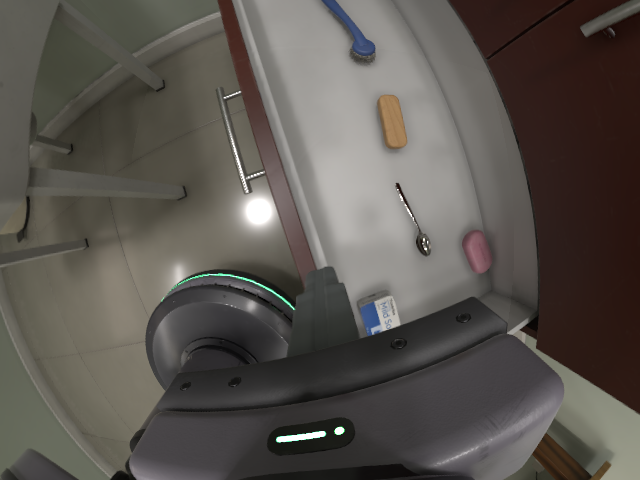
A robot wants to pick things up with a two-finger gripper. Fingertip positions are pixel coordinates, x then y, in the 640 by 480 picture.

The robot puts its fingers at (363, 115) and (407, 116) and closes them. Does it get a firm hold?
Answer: Yes

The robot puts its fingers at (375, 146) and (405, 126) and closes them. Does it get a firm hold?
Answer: Yes

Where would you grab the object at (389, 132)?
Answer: [[369, 126], [406, 125]]

